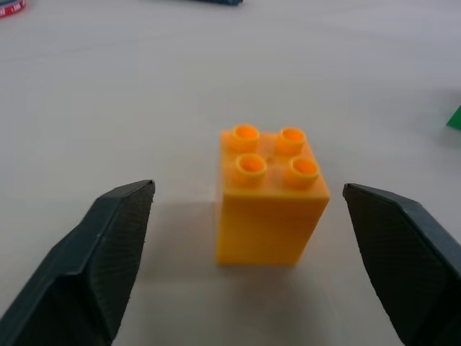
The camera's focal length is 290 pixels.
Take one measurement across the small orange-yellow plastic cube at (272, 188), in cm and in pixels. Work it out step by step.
True span ≈ 5.0 cm
Edge pixels: (271, 264), (273, 133)
Span in pixels = √((273 - 271)² + (264 - 133)²) = 131 px
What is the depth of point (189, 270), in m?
0.102
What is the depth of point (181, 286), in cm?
9.7
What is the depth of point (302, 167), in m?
0.091
